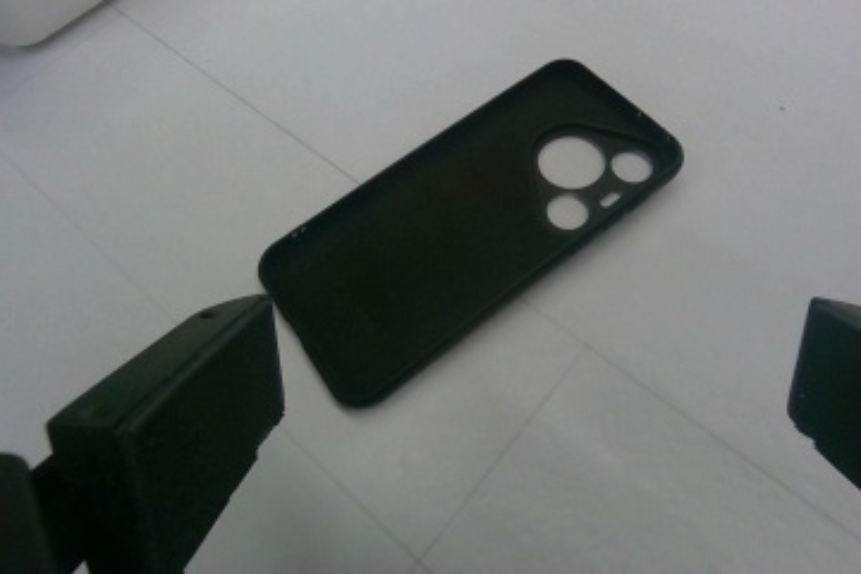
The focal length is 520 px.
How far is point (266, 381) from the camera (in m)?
0.086
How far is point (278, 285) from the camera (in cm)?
20.6
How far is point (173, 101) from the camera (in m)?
0.253
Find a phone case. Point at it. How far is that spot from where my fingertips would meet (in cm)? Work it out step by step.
Where the fingertips would meet: at (525, 316), depth ≈ 11.2 cm
Phone case: at (386, 278), depth ≈ 20.5 cm
Ahead = object depth - fingertip depth = 20.5 - 11.2 = 9.3 cm
Right of the fingertips ≈ -4.8 cm
Down from the fingertips ≈ -1.0 cm
Total distance = √(ahead² + right² + down²) = √(9.3² + (-4.8)² + (-1.0)²) = 10.5 cm
